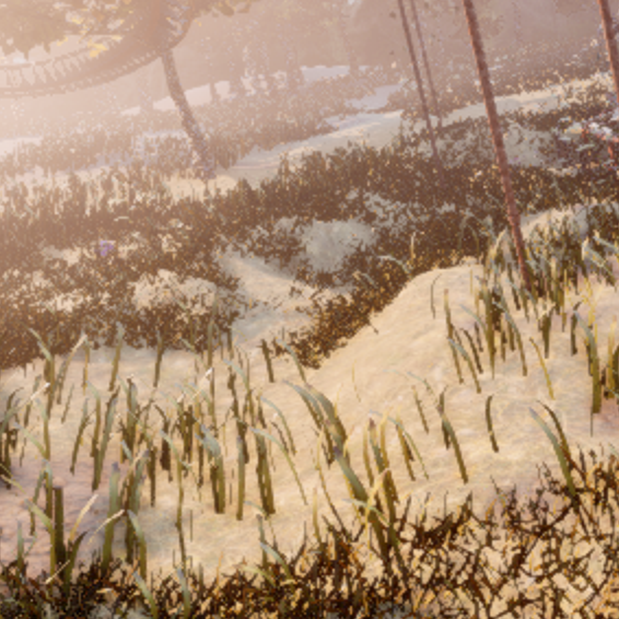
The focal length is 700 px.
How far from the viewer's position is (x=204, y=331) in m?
14.3

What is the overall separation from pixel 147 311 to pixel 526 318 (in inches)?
301

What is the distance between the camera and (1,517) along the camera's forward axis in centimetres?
835

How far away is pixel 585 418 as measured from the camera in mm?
8127

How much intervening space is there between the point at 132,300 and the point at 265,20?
66732 mm

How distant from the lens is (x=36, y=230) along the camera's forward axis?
917 inches

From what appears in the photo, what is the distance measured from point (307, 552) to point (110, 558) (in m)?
1.77

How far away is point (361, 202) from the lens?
20382mm

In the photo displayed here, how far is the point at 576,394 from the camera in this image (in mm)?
8709

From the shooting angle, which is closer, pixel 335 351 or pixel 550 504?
pixel 550 504

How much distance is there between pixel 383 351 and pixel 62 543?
5600 millimetres

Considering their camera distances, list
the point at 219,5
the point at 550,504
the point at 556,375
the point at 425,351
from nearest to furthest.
the point at 550,504, the point at 556,375, the point at 425,351, the point at 219,5

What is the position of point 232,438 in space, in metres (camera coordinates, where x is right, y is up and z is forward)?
(-1.08, -1.74, 10.87)

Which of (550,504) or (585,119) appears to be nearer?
(550,504)

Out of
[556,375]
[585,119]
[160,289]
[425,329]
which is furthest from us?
[585,119]

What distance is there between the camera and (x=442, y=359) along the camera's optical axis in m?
10.2

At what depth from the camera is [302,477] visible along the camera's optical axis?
913 centimetres

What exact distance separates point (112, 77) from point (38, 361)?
95.9ft

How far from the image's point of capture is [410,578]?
658cm

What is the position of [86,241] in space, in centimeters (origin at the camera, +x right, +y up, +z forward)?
(-689, 227, 2225)

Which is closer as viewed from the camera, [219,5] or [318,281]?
[318,281]

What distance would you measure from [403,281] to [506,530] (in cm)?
805

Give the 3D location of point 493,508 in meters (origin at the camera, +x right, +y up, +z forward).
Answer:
(1.60, -1.64, 6.44)
